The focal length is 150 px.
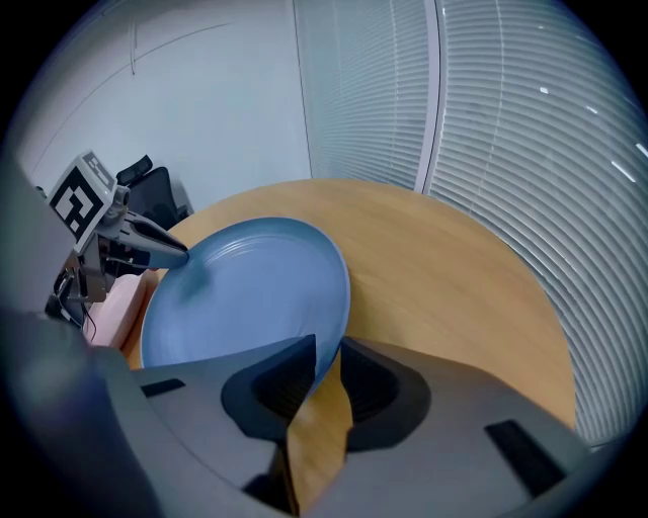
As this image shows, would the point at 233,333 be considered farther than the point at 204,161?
No

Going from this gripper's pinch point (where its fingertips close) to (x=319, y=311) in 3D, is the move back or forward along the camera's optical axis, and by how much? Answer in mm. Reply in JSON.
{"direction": "forward", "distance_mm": 31}

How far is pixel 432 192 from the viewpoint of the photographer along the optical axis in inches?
16.59

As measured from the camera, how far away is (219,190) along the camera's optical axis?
127.3cm

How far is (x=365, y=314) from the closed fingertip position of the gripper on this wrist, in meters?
0.074

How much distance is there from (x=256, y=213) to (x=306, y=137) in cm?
130.2

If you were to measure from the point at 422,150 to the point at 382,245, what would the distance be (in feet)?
1.305

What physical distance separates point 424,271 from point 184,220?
26.67 inches

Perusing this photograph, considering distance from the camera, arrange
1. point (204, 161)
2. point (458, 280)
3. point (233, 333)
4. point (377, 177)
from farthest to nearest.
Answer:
1. point (204, 161)
2. point (377, 177)
3. point (458, 280)
4. point (233, 333)

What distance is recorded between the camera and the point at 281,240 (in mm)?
190

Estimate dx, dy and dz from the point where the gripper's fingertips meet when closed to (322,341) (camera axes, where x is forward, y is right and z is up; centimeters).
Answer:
(1.5, 0.6, -1.6)

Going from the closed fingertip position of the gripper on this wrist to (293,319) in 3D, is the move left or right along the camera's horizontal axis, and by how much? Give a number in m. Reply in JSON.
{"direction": "left", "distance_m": 0.023}

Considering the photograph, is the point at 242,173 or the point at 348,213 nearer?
the point at 348,213

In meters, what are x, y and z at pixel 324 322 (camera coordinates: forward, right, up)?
(0.130, 0.000, -0.055)

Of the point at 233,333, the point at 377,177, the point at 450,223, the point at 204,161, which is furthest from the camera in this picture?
the point at 204,161

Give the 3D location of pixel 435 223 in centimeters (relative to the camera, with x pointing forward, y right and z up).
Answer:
(28.0, 23.7, 7.9)

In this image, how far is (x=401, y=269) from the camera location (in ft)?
0.654

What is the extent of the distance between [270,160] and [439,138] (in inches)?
54.19

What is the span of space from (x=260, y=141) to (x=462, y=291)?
1.637 meters

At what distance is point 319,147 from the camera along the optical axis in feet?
3.431

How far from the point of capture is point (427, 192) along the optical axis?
1.423ft

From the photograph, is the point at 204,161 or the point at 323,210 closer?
the point at 323,210

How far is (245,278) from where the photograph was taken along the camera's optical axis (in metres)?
0.170

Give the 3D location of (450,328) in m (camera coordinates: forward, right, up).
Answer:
(0.132, 0.138, -0.075)

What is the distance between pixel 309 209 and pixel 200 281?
0.263 metres

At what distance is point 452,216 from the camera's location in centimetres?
30.1

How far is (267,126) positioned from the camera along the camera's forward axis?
104.6 cm
